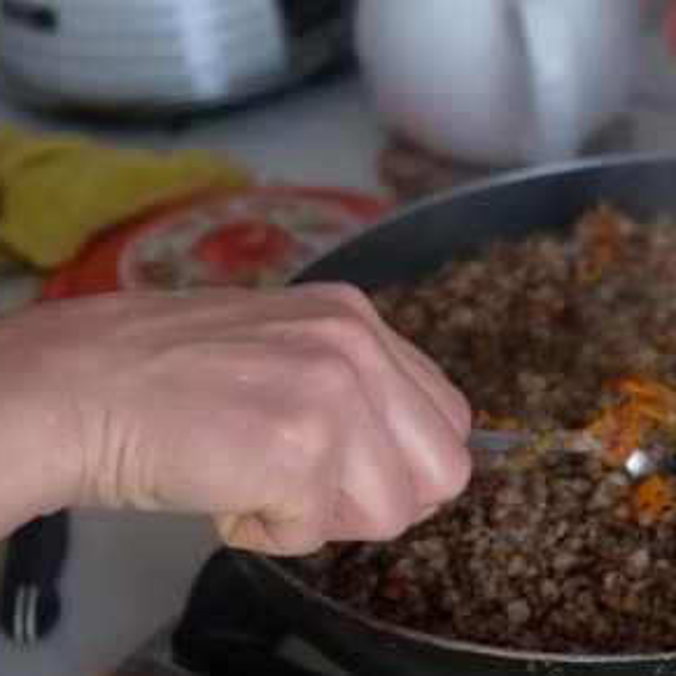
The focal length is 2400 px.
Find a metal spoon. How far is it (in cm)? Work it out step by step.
Pixel: (565, 446)
Edge pixels: (469, 437), (672, 462)
Apparent size = √((672 − 469)² + (462 − 437)²) = 205 px
Physical size ≈ 6.7 cm
Distance from the camera = focal length × physical size / apparent size = 2400 × 6.7 / 205 = 78.4 cm
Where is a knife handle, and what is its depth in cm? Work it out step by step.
Pixel: (33, 579)
Edge pixels: (19, 644), (47, 516)
Apparent size = √((47 − 19)² + (644 − 516)²) = 131 px
Physical size ≈ 4.6 cm
Distance from the camera = focal length × physical size / apparent size = 2400 × 4.6 / 131 = 84.3 cm
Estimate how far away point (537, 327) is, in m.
0.874
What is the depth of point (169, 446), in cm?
63.6
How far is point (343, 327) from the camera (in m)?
0.661
